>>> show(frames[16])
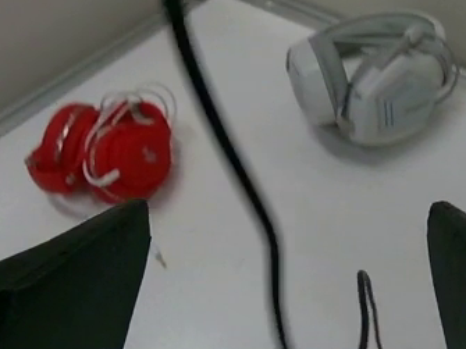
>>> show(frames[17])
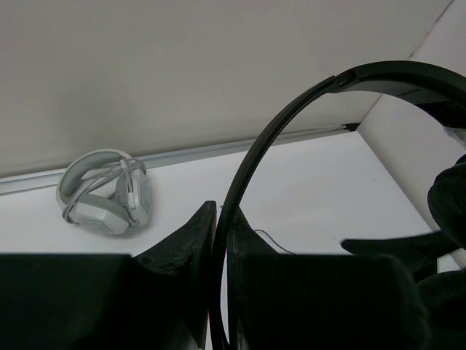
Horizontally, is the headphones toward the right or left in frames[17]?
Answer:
left
